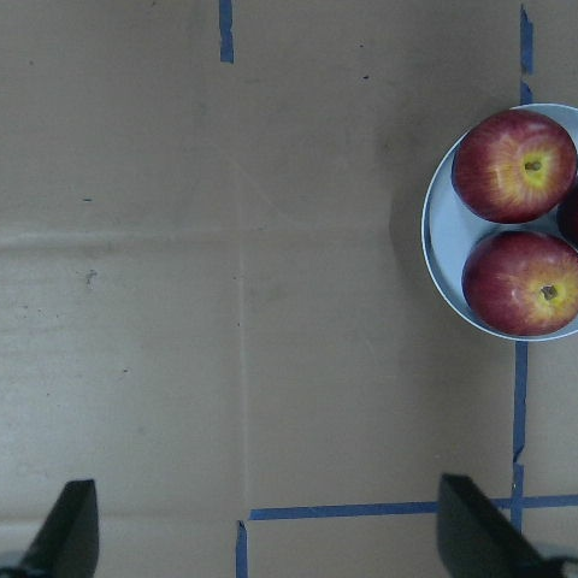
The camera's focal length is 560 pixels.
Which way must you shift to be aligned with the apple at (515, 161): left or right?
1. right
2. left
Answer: 1.
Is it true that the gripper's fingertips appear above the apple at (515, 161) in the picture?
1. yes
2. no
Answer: 2.
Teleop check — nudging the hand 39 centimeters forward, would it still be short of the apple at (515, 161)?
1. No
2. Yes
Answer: 1.
